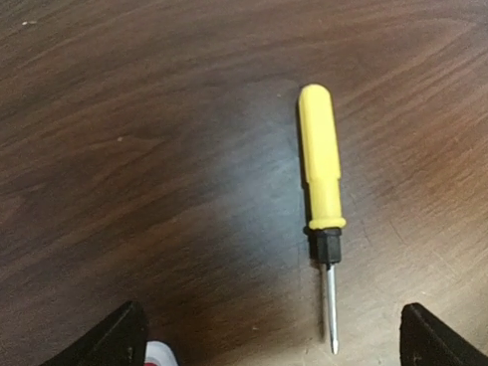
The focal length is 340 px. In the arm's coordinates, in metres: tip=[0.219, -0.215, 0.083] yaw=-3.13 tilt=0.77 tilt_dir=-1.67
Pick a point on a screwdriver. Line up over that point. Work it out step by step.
Screwdriver: at (319, 143)
Where the gripper would land: (257, 299)
Error right in the image ≈ 0.031 m
Error up in the image ≈ 0.081 m
Image right, in the arm's axes = (cos(yaw), sin(yaw)) = (cos(-3.13), sin(-3.13)) = (-1.000, -0.012)
Image up, in the arm's axes = (-sin(yaw), cos(yaw)) = (0.012, -1.000)
Move = error right × image right + error up × image up = 0.031 × (-1.000, -0.012) + 0.081 × (0.012, -1.000) = (-0.030, -0.081) m
Goal = tip + move = (0.219, -0.215) + (-0.030, -0.081) = (0.189, -0.296) m
Length of the move = √((-0.030)² + (-0.081)²) = 0.086 m
Lined up before the move (within 0.02 m)? 0.086 ≥ 0.02, so no
